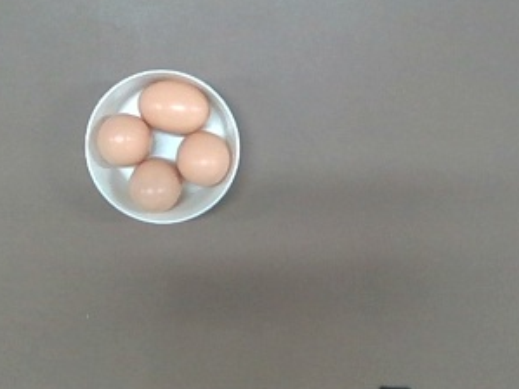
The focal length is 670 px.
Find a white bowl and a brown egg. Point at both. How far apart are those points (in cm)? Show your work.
White bowl: at (118, 101), depth ~ 53.2 cm
Brown egg: at (153, 181), depth ~ 51.9 cm
Gap across the image ~ 6.9 cm
Depth gap = 53.2 - 51.9 = 1.3 cm
Total distance = sqrt(gap across the image**2 + depth gap**2) = sqrt(6.9**2 + 1.3**2) = 7.0 cm
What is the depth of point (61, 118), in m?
0.56
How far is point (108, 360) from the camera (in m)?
0.59
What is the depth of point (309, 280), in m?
0.57
